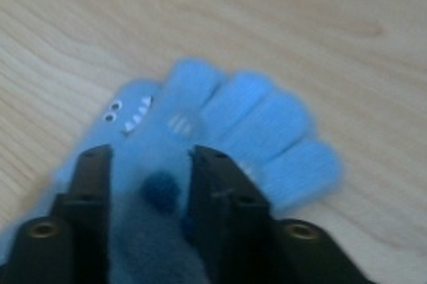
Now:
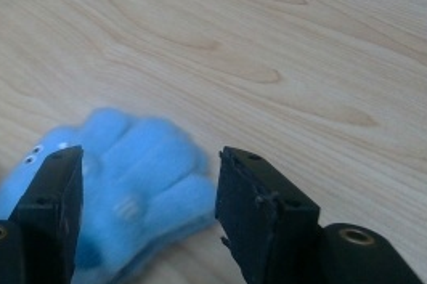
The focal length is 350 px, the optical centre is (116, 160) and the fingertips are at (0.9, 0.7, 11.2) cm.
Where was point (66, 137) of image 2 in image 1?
[149, 92]
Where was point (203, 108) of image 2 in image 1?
[296, 62]
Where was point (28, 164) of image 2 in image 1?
[109, 122]
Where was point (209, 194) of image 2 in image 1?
[334, 163]
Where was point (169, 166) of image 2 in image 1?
[279, 128]
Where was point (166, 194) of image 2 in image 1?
[281, 161]
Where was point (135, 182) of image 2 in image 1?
[244, 145]
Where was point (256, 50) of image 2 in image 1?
out of view
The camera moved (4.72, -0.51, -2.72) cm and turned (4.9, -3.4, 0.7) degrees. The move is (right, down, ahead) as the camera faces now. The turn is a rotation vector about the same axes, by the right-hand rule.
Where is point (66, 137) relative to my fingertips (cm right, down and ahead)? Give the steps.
Match in image 1: (149, 92)
Lens distortion: small
With the camera's turn undone = (149, 92) rotated by (-4.9, 3.4, -0.7) degrees = (169, 122)
Shift in x = 169 - 66 = 103 px
Pixels from centre = 169 - 116 = 53 px
Depth = (focal length · move right - pixels from centre · move ahead) / shift = (350 · 4.72 - 53 · (-2.72)) / 103 = (1652 - (-144.16)) / 103 = 1796.16 / 103 = 17.4 cm
Right of the camera = (x - centre x) · depth / focal length = (66 - 116) · 17.4 / 350 = -2.5 cm
Down from the camera = (y - centre y) · depth / focal length = (137 - 160) · 17.4 / 350 = -1.1 cm
From the fingertips = (right, down, depth) - fingertips = (-2.5, -1.1, 17.4) - (0.9, 0.7, 11.2) = (-3.4, -1.8, 6.2) cm
Is that point where the fingertips would close? no
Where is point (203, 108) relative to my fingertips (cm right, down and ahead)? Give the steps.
Match in image 1: (296, 62)
Lens distortion: small
With the camera's turn undone = (296, 62) rotated by (-4.9, 3.4, -0.7) degrees = (318, 89)
Shift in x = 318 - 203 = 115 px
Pixels from centre = 318 - 116 = 202 px
Depth = (focal length · move right - pixels from centre · move ahead) / shift = (350 · 4.72 - 202 · (-2.72)) / 115 = (1652 - (-549.44)) / 115 = 2201.44 / 115 = 19.1 cm
Right of the camera = (x - centre x) · depth / focal length = (203 - 116) · 19.1 / 350 = 4.7 cm
Down from the camera = (y - centre y) · depth / focal length = (108 - 160) · 19.1 / 350 = -2.8 cm
From the fingertips = (right, down, depth) - fingertips = (4.7, -2.8, 19.1) - (0.9, 0.7, 11.2) = (3.8, -3.5, 7.9) cm
Is that point where the fingertips would close? no
